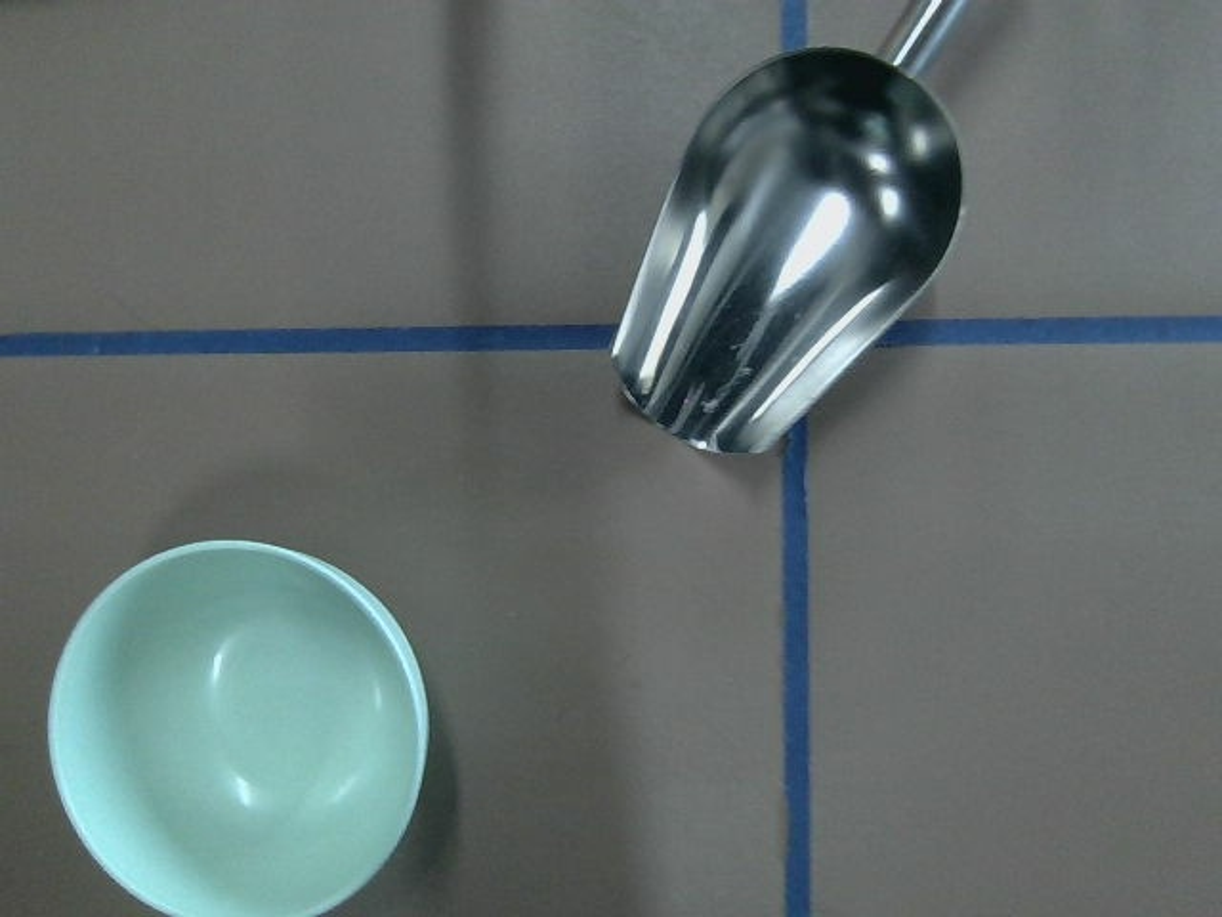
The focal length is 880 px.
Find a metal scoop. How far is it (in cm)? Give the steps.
Position in the image: (808, 220)
Edges: (684, 161), (935, 269)
Apparent size = sqrt((935 - 684)^2 + (269 - 161)^2) = 273 px
True size: about 9.6 cm
Distance from the camera = focal length * true size / apparent size = 880 * 9.6 / 273 = 30.9 cm
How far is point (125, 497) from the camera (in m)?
0.372
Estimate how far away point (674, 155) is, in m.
0.352
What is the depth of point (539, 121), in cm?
35.6
